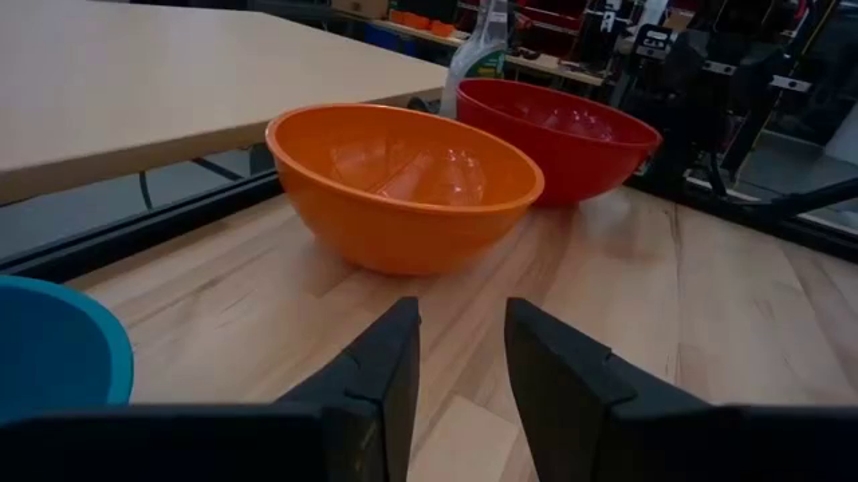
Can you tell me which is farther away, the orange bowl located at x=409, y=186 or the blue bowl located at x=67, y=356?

orange bowl

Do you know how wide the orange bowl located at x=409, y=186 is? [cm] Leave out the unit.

16.7

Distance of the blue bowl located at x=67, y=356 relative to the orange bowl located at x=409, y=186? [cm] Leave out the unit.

29.2

